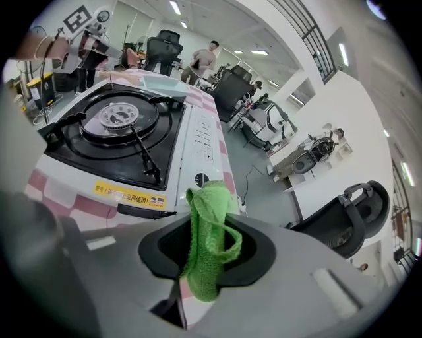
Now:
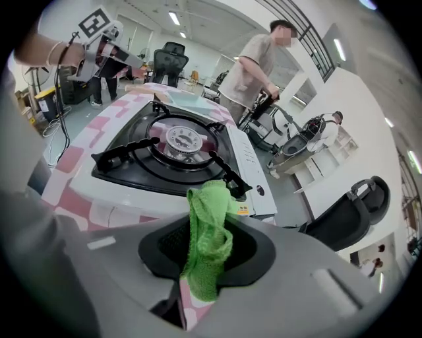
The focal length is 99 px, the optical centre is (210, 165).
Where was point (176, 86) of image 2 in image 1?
[168, 74]
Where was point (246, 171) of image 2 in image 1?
[187, 153]
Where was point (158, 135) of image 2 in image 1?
[96, 112]
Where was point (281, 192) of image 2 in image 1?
[270, 189]
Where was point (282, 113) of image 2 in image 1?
[277, 110]
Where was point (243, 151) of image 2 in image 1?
[196, 131]
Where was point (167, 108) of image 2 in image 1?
[113, 87]
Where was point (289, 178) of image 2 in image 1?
[280, 176]
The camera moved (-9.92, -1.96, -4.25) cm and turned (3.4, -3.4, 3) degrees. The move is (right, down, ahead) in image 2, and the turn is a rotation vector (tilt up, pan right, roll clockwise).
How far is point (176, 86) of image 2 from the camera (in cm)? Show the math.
Match in image 1: (168, 74)
Lens distortion: too large to triangulate
Depth: about 141.1 cm
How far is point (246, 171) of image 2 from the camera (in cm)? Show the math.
Match in image 1: (187, 153)
Lens distortion: small
Without the rotation = (187, 153) rotated by (-3.4, 3.4, -3) degrees = (193, 160)
Disparity in x = 193 - 246 = -53 px
Pixels from centre = 193 - 210 = -17 px
Depth = (focal length * move right - pixels from centre * move ahead) / disparity = (99 * (-9.92) - (-17) * (-4.25)) / (-53) = (-982.08 - 72.25) / (-53) = -1054.33 / (-53) = 19.9 cm
